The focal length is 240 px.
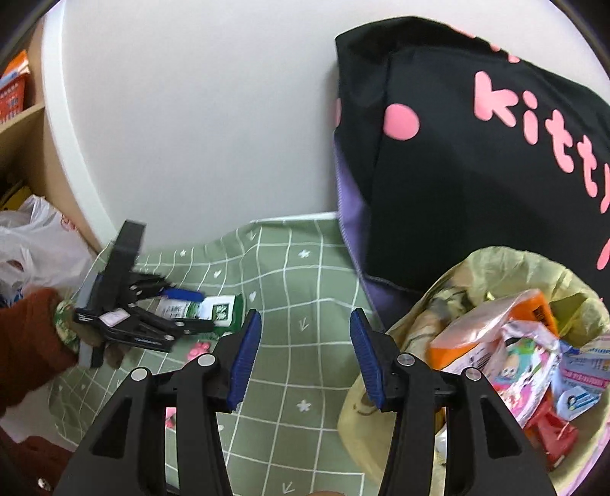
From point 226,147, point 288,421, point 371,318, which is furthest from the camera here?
point 226,147

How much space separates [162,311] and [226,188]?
0.220 meters

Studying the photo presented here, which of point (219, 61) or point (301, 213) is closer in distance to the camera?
point (219, 61)

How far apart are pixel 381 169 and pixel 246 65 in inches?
8.78

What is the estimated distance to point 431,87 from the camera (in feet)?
0.523

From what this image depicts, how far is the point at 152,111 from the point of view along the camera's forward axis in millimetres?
267

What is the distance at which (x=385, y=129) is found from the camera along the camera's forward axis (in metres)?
0.189

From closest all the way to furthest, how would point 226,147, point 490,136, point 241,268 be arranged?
point 490,136, point 226,147, point 241,268

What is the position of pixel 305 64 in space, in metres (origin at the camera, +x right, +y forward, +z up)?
(0.001, 0.222, 0.238)

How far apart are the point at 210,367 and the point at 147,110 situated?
15.91 inches

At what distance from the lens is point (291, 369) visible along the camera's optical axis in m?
0.254

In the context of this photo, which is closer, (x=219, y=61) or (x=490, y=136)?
(x=490, y=136)

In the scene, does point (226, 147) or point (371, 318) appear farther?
point (226, 147)

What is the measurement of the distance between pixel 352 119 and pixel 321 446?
1.083ft

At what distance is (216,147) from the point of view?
0.310 m

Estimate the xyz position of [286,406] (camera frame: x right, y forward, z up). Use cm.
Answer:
(-1.9, 22.2, -16.5)

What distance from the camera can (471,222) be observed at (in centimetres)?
18.0

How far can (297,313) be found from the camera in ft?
0.921

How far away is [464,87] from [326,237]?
26.2 centimetres

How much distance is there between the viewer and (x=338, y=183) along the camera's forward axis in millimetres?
272

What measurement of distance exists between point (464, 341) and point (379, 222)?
146 mm

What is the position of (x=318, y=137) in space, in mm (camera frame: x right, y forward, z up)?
(19, 288, 159)

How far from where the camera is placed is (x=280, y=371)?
0.841ft
